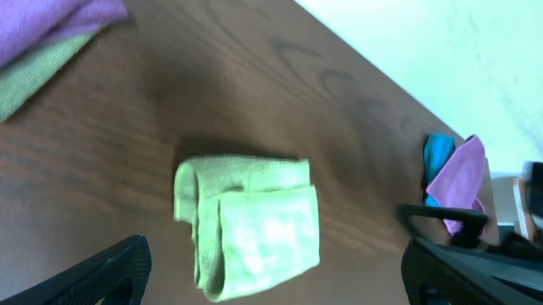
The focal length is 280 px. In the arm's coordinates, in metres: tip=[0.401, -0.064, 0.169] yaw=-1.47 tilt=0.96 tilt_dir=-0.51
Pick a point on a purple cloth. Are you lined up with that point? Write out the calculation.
Purple cloth: at (40, 21)
Going straight down, the gripper lands at: (136, 238)
Offset right in the picture ~ -0.087 m
Offset up in the picture ~ 0.129 m
Picture right, in the arm's axes = (cos(yaw), sin(yaw)) = (cos(-1.47), sin(-1.47)) = (0.101, -0.995)
Picture up, in the arm's axes = (-sin(yaw), cos(yaw)) = (0.995, 0.101)
Move = offset right * picture right + offset up * picture up = -0.087 * (0.101, -0.995) + 0.129 * (0.995, 0.101) = (0.120, 0.100) m
New position = tip + move = (0.401, -0.064) + (0.120, 0.100) = (0.521, 0.036) m
Length of the move = sqrt(0.120**2 + 0.100**2) = 0.156 m
Lined up (within 0.02 m)? 0.156 >= 0.02, so no
